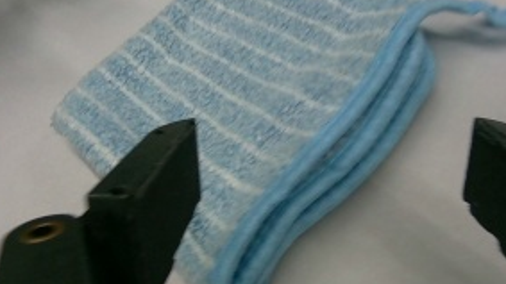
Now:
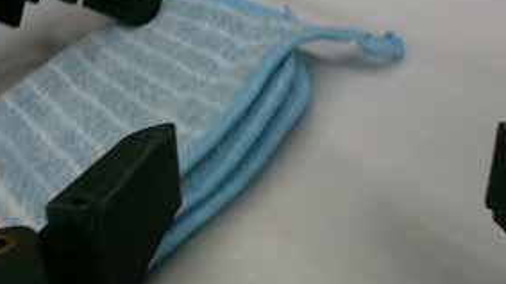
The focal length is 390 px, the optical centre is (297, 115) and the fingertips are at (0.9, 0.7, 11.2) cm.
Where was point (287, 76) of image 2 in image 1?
[419, 49]
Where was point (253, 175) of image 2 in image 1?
[386, 155]
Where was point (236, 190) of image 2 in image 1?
[371, 169]
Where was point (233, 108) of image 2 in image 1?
[369, 81]
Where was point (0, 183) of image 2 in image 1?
[116, 157]
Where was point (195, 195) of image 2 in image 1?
[334, 174]
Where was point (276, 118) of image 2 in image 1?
[409, 94]
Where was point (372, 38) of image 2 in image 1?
[498, 11]
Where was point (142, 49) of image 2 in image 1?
[238, 18]
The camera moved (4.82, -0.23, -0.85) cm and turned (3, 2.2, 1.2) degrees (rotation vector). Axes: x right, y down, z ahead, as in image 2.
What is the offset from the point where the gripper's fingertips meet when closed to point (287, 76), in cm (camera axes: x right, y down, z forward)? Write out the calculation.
Same point in image 1: (419, 49)
Lens distortion: small
Without the rotation = (419, 49) rotated by (-3, -2.2, -1.2) degrees = (401, 68)
Disparity in x = 401 - 287 = 114 px
Pixels from centre = 401 - 297 = 104 px
Depth = (focal length · move right - pixels from centre · move ahead) / disparity = (390 · 4.82 - 104 · (-0.85)) / 114 = (1879.8 - (-88.4)) / 114 = 1968.2 / 114 = 17.3 cm
Right of the camera = (x - centre x) · depth / focal length = (287 - 297) · 17.3 / 390 = -0.4 cm
Down from the camera = (y - centre y) · depth / focal length = (76 - 115) · 17.3 / 390 = -1.7 cm
Offset = (right, down, depth) - fingertips = (-0.4, -1.7, 17.3) - (0.9, 0.7, 11.2) = (-1.3, -2.4, 6.1) cm
Between the fingers? no
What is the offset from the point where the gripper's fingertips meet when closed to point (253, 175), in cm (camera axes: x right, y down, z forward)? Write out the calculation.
Same point in image 1: (386, 155)
Lens distortion: small
Without the rotation = (386, 155) rotated by (-3, -2.2, -1.2) degrees = (372, 174)
Disparity in x = 372 - 253 = 119 px
Pixels from centre = 372 - 297 = 75 px
Depth = (focal length · move right - pixels from centre · move ahead) / disparity = (390 · 4.82 - 75 · (-0.85)) / 119 = (1879.8 - (-63.75)) / 119 = 1943.55 / 119 = 16.3 cm
Right of the camera = (x - centre x) · depth / focal length = (253 - 297) · 16.3 / 390 = -1.8 cm
Down from the camera = (y - centre y) · depth / focal length = (175 - 115) · 16.3 / 390 = 2.5 cm
Offset = (right, down, depth) - fingertips = (-1.8, 2.5, 16.3) - (0.9, 0.7, 11.2) = (-2.7, 1.8, 5.1) cm
Between the fingers? no
